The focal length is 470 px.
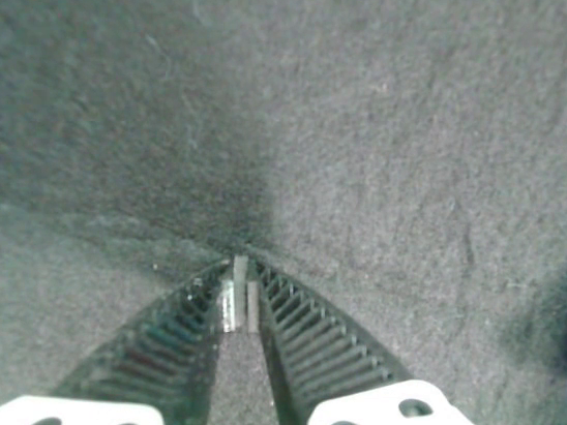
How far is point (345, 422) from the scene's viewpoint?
7.9cm

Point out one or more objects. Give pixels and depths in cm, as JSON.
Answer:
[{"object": "bare black cloth", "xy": [382, 111], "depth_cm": 15.5}]

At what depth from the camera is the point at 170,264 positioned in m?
0.16

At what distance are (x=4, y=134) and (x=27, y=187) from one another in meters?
0.02

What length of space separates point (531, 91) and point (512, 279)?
0.216 feet

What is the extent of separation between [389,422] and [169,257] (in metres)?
0.10

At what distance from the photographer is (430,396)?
8.3 cm

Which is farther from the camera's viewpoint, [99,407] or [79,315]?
[79,315]

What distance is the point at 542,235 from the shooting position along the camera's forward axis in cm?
16.2

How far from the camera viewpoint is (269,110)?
0.15 meters

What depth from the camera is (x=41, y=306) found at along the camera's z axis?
159 mm

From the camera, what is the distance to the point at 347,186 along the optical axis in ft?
0.52

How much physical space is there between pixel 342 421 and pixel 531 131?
0.12 m

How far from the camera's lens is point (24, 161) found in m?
0.15

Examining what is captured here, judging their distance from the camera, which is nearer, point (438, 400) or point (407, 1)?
point (438, 400)

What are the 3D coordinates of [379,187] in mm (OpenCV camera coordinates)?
(33, -9, 160)

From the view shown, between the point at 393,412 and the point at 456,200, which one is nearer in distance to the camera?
the point at 393,412

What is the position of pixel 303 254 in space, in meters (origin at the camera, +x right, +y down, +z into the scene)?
(0.007, 0.015, 0.167)
